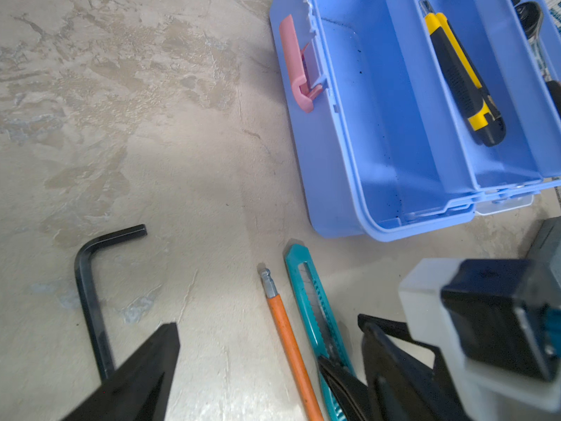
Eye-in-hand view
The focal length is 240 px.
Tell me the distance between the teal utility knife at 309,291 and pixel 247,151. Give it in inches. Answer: About 5.2 inches
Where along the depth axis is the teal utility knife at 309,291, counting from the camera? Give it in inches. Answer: About 8.5 inches
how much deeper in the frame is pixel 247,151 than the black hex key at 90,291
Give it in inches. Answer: About 2.8 inches
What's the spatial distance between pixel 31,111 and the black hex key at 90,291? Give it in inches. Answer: About 4.9 inches
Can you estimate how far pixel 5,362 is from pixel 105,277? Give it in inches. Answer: About 2.4 inches
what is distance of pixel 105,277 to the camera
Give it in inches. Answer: About 6.1 inches
